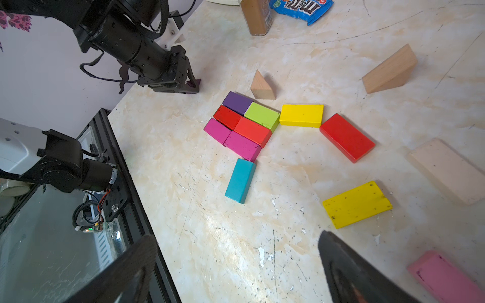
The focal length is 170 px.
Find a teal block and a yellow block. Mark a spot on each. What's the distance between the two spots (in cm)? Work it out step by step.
Teal block: at (236, 192), depth ≈ 26.2 cm
Yellow block: at (364, 201), depth ≈ 19.2 cm
Gap in the image plane ≈ 14.5 cm
Depth gap = 26.2 − 19.2 = 7.0 cm
Distance = √(gap in the image plane² + depth gap²) = √(14.5² + 7.0²) = 16.1 cm
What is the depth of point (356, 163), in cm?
22.1
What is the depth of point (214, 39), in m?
0.461
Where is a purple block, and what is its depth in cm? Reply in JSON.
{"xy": [238, 102], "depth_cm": 32.5}
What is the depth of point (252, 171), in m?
0.271
